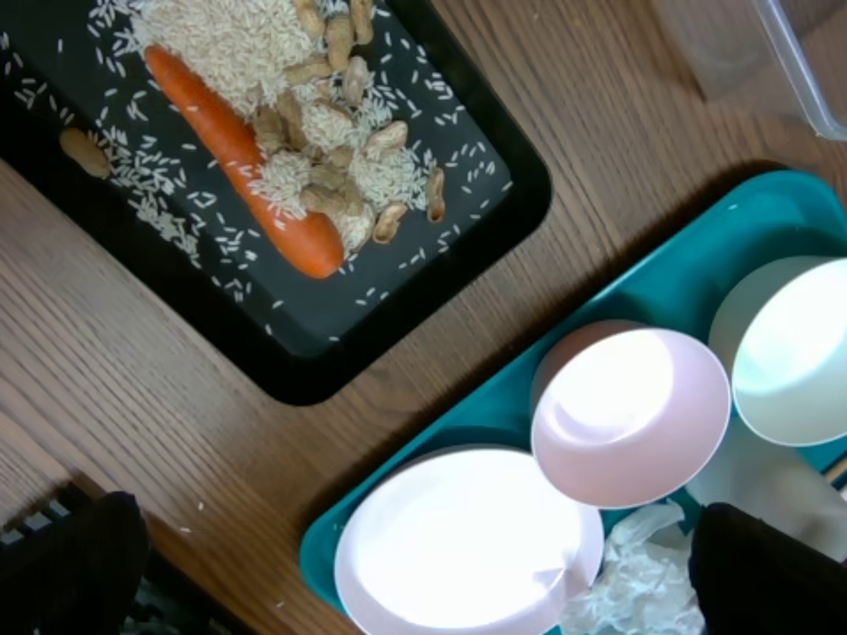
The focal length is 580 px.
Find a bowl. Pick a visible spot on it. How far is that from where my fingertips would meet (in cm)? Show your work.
Where the fingertips would meet: pixel (413, 524), depth ≈ 9.5 cm
Bowl: pixel (628, 384), depth ≈ 37.2 cm
Ahead = object depth - fingertip depth = 37.2 - 9.5 = 27.7 cm
Right of the fingertips ≈ 13.6 cm
Down from the fingertips ≈ 0.7 cm
Straight-line distance = √(ahead² + right² + down²) = √(27.7² + 13.6² + 0.7²) = 30.9 cm
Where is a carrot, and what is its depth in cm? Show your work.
Position in the image: (309, 245)
Opposite edges: (146, 52), (335, 271)
Apparent span = √((335 - 146)² + (271 - 52)²) = 289 px
Actual span ≈ 13.4 cm
Depth = focal length · actual span / apparent span = 580 · 13.4 / 289 = 26.9 cm
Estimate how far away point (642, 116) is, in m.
0.317
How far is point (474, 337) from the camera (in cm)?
35.6
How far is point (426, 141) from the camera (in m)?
0.305
